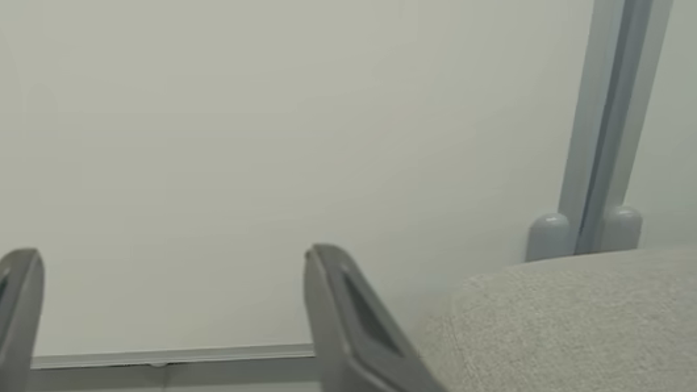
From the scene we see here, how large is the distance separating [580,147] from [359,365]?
0.712 metres

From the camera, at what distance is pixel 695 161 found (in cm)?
78.7

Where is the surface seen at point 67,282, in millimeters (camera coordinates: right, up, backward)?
(-329, -104, -713)

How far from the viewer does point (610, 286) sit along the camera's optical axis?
0.460 m

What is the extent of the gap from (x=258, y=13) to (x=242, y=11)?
0.61 inches

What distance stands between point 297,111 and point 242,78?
0.067 m

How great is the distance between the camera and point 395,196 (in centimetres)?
74.3

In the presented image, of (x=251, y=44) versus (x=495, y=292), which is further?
(x=251, y=44)

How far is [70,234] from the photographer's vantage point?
2.251 feet

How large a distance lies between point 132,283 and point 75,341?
12.0cm

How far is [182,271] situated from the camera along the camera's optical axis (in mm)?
735

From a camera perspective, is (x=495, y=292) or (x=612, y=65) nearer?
(x=495, y=292)

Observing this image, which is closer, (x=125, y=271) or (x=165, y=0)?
(x=165, y=0)

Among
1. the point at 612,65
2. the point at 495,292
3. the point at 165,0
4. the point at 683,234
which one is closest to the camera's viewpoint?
the point at 495,292

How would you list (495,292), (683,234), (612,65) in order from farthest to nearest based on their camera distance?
(683,234) → (612,65) → (495,292)

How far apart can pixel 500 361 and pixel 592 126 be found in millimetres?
408

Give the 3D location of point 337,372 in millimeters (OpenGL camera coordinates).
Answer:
(-2, -24, -90)

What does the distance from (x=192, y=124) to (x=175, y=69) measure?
0.061 m

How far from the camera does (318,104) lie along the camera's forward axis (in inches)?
26.59

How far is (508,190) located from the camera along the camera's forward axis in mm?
764

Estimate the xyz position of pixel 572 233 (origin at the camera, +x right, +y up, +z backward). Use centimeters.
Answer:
(23.9, -4.3, -80.3)

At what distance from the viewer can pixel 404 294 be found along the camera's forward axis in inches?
31.59

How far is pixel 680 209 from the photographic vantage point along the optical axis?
81.6 cm
